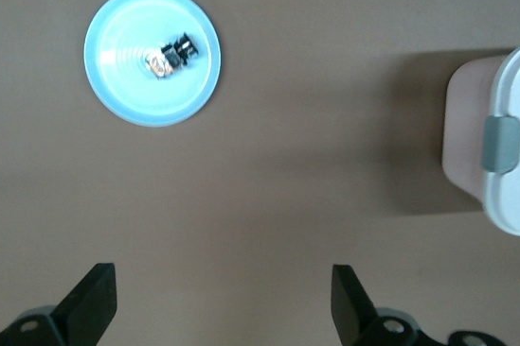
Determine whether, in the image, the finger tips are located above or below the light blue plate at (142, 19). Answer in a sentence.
In the image, the finger tips are below the light blue plate at (142, 19).

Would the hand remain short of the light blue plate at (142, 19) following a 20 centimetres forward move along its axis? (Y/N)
Y

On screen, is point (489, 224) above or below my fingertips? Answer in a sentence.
Point (489, 224) appears above the fingertips in the photo.

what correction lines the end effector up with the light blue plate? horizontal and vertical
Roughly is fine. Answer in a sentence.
The move is 13 centimetres left and 21 centimetres up.

